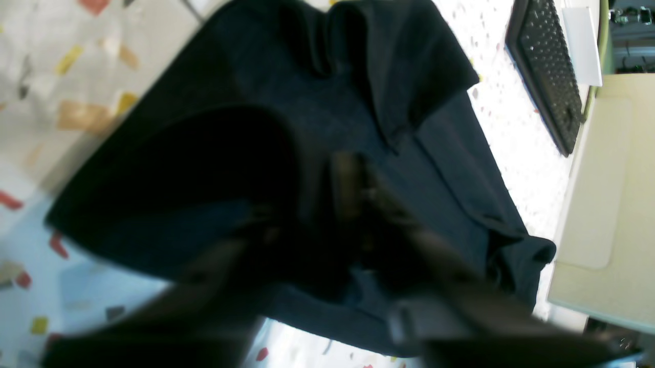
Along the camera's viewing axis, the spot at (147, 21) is 0.124 m out.
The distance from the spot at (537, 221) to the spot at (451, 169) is 0.405 m.
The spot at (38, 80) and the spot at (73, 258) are 0.072 m apart.
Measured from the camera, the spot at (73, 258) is 0.116 m away.
